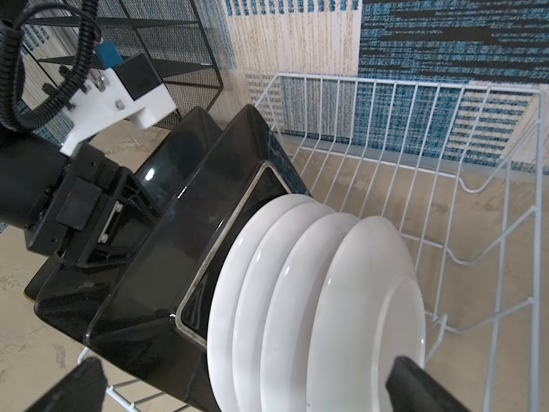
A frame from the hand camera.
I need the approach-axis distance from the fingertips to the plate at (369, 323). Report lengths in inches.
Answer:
3.1 inches
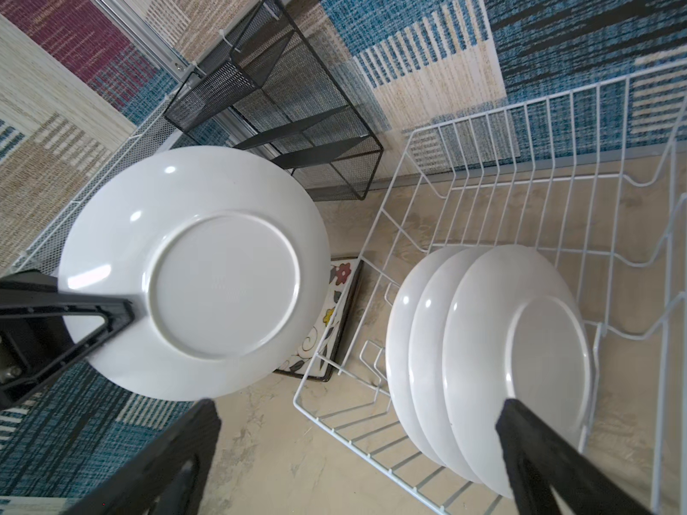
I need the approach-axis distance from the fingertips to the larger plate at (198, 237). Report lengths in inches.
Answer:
5.1 inches
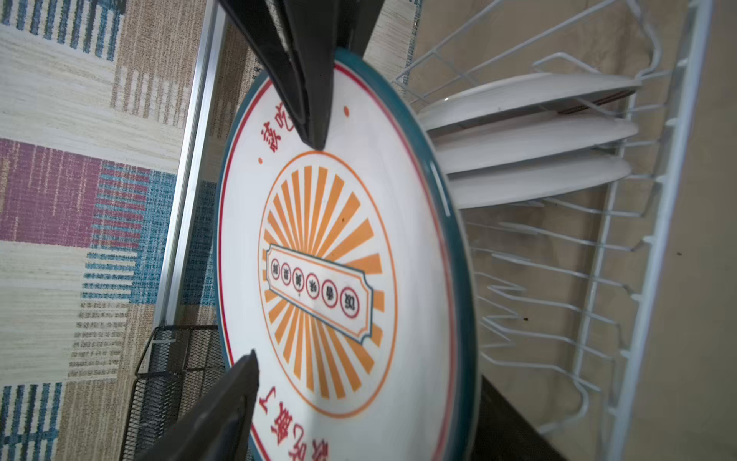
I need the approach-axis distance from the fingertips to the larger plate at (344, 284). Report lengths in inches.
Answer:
1.0 inches
